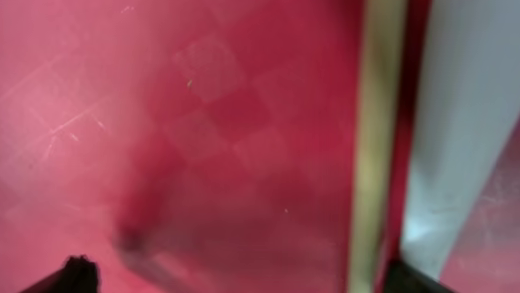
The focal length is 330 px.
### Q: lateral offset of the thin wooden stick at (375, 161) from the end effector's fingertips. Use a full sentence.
The off-center distance of the thin wooden stick at (375, 161) from the gripper centerline is 3.4 centimetres to the right.

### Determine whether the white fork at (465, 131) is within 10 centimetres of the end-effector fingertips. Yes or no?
Yes

